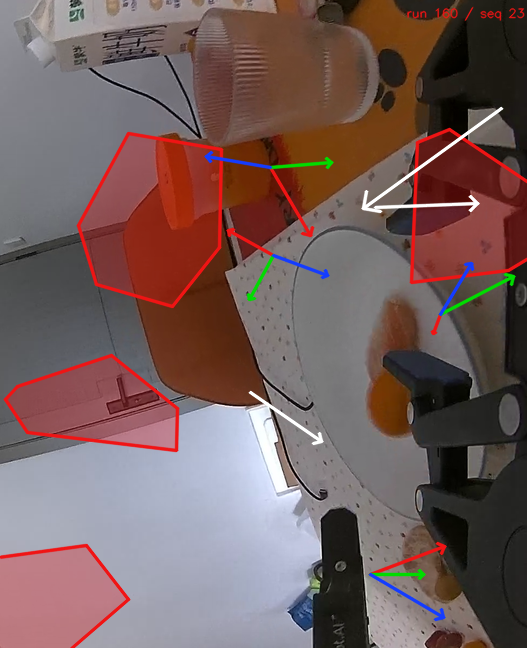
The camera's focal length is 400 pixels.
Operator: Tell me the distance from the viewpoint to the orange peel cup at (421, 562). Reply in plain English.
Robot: In camera coordinates, the orange peel cup at (421, 562) has a depth of 29.4 cm.
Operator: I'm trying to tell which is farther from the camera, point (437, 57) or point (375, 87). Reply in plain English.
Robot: Of the two, point (437, 57) and point (375, 87), the farther is point (375, 87).
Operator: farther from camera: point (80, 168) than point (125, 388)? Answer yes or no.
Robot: no
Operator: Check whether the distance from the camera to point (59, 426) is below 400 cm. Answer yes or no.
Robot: yes
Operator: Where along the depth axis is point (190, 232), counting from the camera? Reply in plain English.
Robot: Measured from the camera, point (190, 232) is 77.0 cm away.
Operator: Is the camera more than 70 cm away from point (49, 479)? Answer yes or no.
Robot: yes
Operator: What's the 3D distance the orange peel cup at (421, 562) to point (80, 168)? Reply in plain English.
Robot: The direct distance between the orange peel cup at (421, 562) and point (80, 168) works out to 126.9 cm.
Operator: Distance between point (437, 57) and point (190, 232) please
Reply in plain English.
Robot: The 3D distance between point (437, 57) and point (190, 232) comes to 73.4 cm.
